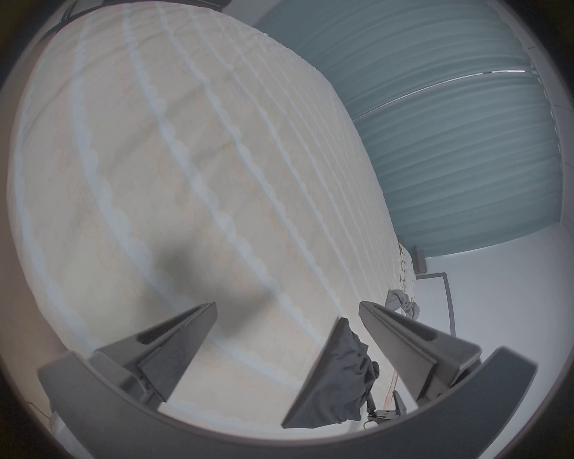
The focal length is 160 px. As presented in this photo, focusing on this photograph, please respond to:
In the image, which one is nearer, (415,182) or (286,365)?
(286,365)

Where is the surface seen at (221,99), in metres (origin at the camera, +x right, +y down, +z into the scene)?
(-0.086, -0.174, 0.161)

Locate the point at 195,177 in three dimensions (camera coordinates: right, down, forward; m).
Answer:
(-0.086, -0.049, 0.131)

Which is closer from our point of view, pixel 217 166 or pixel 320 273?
pixel 217 166

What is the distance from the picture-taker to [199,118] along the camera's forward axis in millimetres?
138

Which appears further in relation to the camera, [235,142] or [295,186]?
[295,186]

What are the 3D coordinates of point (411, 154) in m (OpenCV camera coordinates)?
(1.118, -0.671, 1.064)

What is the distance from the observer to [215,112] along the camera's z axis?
154mm

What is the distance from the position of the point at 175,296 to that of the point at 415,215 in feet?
6.202

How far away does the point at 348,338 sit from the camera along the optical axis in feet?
0.764

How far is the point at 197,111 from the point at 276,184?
0.136 m

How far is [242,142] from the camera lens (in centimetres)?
17.8

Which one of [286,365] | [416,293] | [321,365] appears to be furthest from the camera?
[416,293]

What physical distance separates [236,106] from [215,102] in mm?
32

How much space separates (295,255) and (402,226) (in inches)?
70.05

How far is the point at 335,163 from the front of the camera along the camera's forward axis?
39.2cm

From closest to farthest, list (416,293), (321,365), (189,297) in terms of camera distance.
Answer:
(189,297) < (321,365) < (416,293)

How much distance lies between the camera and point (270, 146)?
8.45 inches

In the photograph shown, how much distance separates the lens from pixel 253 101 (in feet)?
0.671

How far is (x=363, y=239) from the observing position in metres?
0.433

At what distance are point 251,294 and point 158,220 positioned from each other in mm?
110

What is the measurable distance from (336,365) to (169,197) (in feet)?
1.068

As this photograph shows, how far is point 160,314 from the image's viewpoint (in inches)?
3.44
